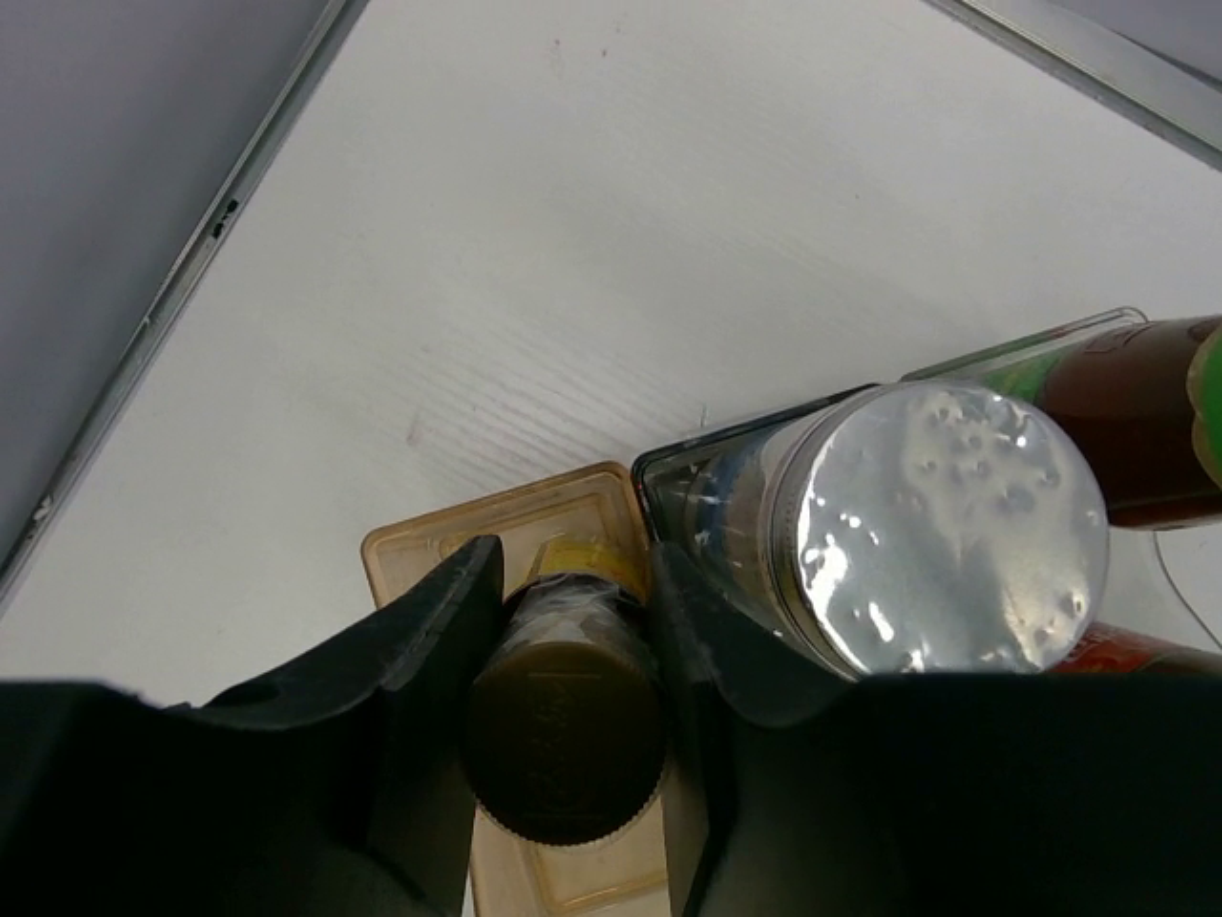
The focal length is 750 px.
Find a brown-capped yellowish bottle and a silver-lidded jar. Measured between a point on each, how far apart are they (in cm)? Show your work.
Brown-capped yellowish bottle: pixel (564, 717), depth ≈ 8.9 cm
Silver-lidded jar: pixel (946, 526), depth ≈ 12.8 cm
Offset across the image ≈ 6.7 cm
Depth offset = 12.8 - 8.9 = 3.9 cm
Straight-line distance = √(offset across the image² + depth offset²) = √(6.7² + 3.9²) = 7.8 cm
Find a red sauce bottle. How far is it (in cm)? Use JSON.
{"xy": [1146, 409], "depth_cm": 16.1}
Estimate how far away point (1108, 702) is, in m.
0.03
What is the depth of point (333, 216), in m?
0.28
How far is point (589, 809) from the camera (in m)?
0.09
